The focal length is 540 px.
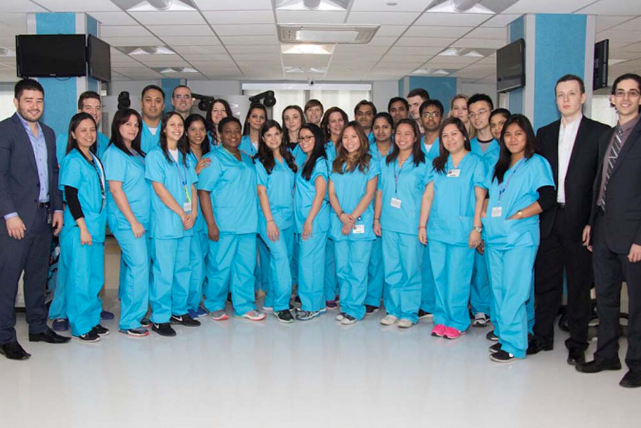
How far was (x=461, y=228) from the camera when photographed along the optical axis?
362 cm

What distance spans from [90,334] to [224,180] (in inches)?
55.6

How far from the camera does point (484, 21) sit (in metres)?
5.71

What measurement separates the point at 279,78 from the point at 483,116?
739cm

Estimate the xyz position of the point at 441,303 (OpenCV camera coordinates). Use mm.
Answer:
(852, 629, 3779)

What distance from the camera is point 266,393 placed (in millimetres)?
2844

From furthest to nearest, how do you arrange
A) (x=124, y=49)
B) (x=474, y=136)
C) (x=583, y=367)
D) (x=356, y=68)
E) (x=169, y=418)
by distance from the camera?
(x=356, y=68) → (x=124, y=49) → (x=474, y=136) → (x=583, y=367) → (x=169, y=418)

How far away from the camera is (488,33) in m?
6.32

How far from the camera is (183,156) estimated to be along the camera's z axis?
384 centimetres

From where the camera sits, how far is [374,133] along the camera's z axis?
14.1 feet

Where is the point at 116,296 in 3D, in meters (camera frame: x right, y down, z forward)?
(-1.86, 0.76, 4.93)

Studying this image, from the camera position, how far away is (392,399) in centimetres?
278

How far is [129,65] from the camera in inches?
347

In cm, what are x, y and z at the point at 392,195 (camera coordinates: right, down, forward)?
(53, -14, 394)

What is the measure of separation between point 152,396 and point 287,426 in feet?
2.59

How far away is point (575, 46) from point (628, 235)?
3.13 meters

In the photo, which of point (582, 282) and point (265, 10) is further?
point (265, 10)

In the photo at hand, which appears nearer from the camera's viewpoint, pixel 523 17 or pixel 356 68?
pixel 523 17

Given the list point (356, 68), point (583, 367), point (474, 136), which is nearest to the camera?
point (583, 367)

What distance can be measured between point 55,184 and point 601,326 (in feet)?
11.6

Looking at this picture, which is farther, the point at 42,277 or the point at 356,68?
the point at 356,68

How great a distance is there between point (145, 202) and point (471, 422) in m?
2.50

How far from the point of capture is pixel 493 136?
3971 mm
